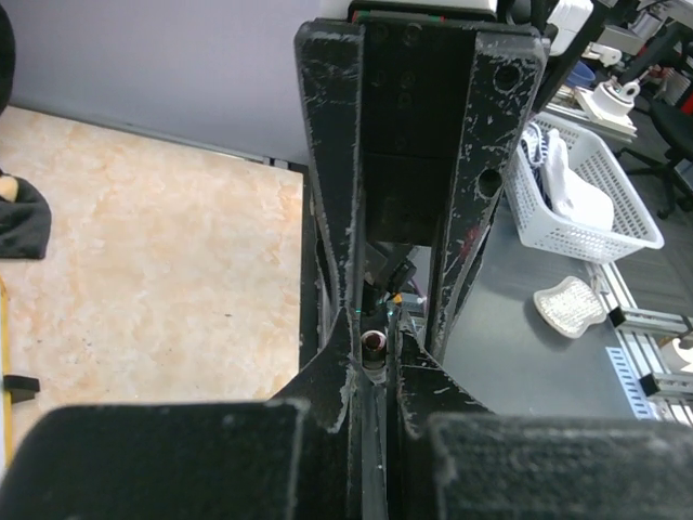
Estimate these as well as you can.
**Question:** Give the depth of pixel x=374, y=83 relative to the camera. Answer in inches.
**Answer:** Approximately 6.2 inches

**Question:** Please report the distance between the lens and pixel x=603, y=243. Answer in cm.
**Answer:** Approximately 78.5 centimeters

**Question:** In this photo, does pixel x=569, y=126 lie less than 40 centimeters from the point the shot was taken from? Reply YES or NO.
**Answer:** NO

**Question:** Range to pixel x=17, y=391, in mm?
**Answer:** Approximately 416 millimeters

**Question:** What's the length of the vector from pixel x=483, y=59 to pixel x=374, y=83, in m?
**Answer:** Approximately 0.038 meters

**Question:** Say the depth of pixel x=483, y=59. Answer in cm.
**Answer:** Approximately 13.6 centimeters

